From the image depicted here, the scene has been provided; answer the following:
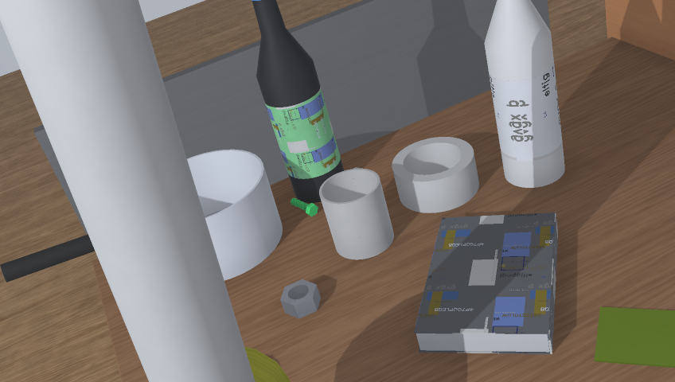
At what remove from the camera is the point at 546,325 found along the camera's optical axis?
2.417 feet

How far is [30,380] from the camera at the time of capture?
2336mm

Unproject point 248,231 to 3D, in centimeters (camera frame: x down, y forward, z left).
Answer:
(5.0, 95.5, 10.9)

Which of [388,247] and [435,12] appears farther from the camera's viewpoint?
[435,12]

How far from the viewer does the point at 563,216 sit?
911mm

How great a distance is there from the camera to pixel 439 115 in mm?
1188

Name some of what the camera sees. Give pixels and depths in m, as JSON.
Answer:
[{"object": "nut", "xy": [300, 298], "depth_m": 0.871}]

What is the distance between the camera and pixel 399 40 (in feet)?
4.43

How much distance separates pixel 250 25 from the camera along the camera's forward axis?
4566mm

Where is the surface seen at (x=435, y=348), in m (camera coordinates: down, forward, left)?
(0.157, 0.780, -0.098)

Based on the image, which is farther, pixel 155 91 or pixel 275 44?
pixel 275 44

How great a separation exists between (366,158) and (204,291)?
66.0 cm

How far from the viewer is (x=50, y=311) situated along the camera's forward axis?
261.4cm

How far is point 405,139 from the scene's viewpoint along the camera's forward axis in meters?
1.15

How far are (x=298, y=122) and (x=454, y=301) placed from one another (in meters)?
0.33

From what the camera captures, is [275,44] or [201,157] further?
[201,157]

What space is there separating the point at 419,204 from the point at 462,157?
80 millimetres

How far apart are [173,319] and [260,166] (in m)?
0.53
